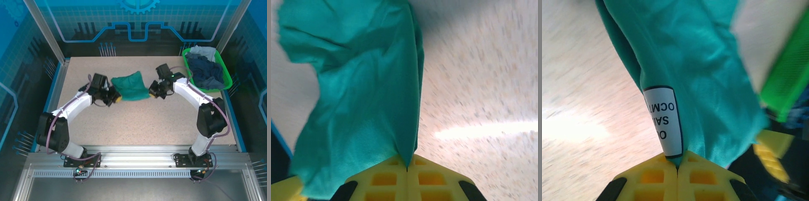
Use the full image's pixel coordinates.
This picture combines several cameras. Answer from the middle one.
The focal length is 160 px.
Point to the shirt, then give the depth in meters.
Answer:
(362, 92), 0.211 meters

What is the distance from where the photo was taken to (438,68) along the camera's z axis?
0.600 ft

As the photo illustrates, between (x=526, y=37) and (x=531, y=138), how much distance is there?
98 millimetres

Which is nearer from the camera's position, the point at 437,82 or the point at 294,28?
the point at 437,82

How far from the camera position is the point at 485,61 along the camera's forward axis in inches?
6.18

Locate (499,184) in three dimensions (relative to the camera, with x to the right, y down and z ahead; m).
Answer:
(0.118, 0.103, 0.203)

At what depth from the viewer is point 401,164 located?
0.079 m

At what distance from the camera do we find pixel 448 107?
7.70 inches

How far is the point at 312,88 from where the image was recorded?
32.9cm

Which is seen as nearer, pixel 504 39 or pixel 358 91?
pixel 504 39

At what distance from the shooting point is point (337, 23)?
0.725 ft

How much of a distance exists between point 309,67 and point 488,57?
30.2cm

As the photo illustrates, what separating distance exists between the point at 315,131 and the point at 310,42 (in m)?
0.138

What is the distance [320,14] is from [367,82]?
12.3 cm

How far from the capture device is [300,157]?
203mm

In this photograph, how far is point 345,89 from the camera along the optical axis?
239 mm

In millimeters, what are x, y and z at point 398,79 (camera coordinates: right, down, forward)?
(-6, -20, 147)

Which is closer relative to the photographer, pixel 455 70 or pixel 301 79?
pixel 455 70
